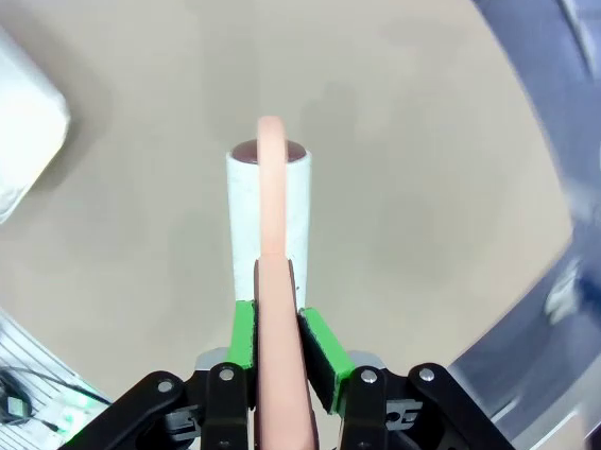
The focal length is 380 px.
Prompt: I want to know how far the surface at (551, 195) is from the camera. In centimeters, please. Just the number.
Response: 43.7

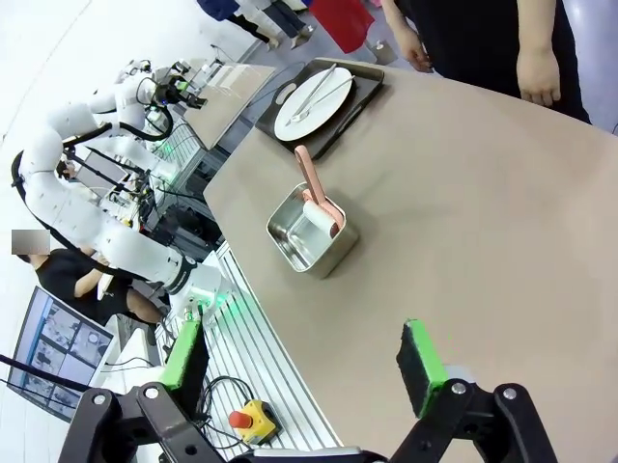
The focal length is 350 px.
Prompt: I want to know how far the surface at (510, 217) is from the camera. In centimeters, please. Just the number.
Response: 43.1

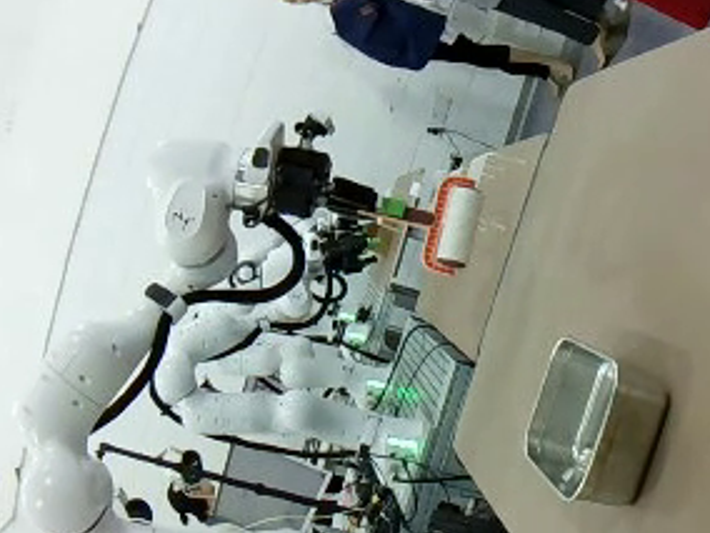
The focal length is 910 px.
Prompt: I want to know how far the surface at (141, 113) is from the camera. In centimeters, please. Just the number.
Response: 477.6

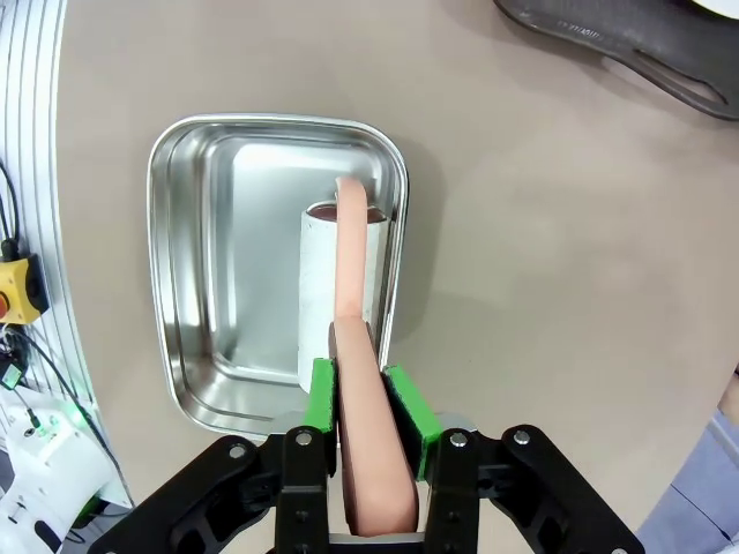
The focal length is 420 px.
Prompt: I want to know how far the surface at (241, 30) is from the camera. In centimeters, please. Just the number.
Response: 20.5

